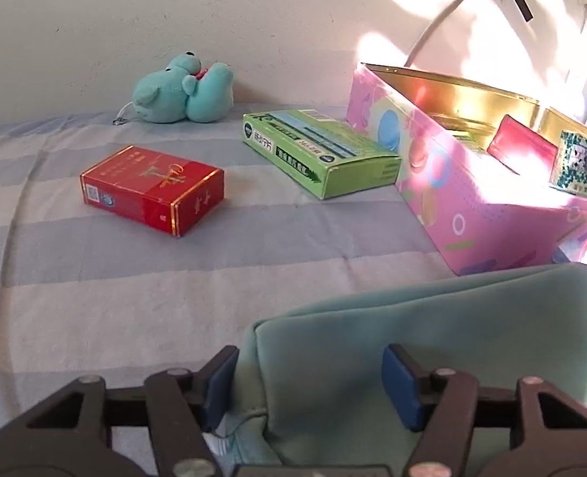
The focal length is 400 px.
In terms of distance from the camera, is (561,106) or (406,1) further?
(561,106)

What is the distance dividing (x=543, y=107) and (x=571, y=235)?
14.66 inches

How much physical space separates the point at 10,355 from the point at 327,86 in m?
0.47

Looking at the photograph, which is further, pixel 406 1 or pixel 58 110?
pixel 406 1

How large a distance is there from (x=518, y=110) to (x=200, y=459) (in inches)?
23.51

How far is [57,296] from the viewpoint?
193 mm

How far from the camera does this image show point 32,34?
1.129ft

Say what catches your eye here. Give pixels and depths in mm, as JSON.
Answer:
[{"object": "pink tin box", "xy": [525, 217], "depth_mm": 207}, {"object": "green carton", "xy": [319, 150], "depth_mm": 296}, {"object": "red carton", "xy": [153, 188], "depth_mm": 244}, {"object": "mint green fabric pouch", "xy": [434, 330], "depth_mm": 160}, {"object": "teal plush bear", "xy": [185, 89], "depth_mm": 368}]

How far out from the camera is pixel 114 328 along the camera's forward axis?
18.2 centimetres

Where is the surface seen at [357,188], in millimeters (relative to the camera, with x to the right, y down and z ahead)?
(49, -39, 307)

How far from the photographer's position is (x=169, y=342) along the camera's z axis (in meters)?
0.18

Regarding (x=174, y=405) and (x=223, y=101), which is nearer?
(x=174, y=405)

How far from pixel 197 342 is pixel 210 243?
75 mm

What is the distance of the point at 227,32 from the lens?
0.42 m

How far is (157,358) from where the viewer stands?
172 millimetres

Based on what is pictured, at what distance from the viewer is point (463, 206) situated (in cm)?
23.1

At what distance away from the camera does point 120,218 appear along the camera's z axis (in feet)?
0.83

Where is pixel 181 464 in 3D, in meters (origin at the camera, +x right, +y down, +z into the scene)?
(-0.020, 0.039, 0.061)
